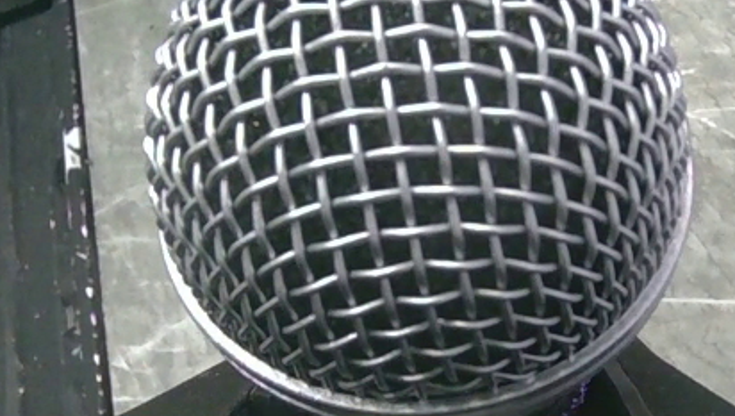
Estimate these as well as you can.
Tell me the distance between the camera and the spot at 170,324. (in cm)
Answer:
Looks like 41.4 cm.
How far away from the viewer does the spot at 498,250 sit in cm?
Answer:
I'd estimate 6.6 cm.
What distance separates the spot at 234,247 from the camera in cm?
Answer:
7.2 cm from the camera.
